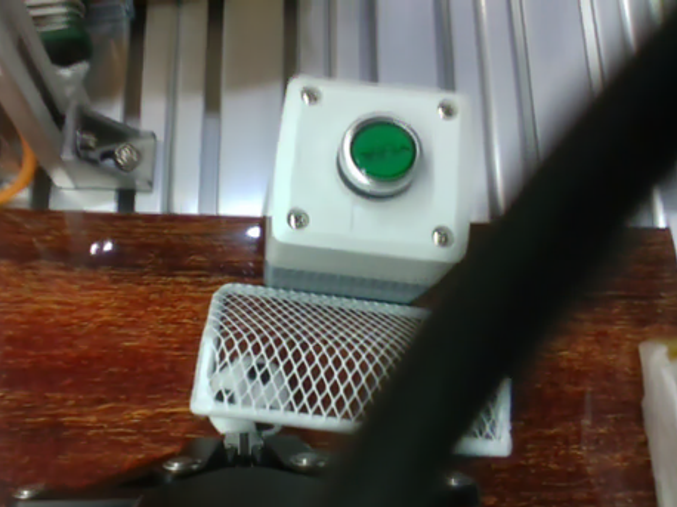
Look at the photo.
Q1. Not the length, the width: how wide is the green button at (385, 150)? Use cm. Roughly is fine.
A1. 2 cm

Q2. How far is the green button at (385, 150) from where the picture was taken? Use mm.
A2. 237 mm

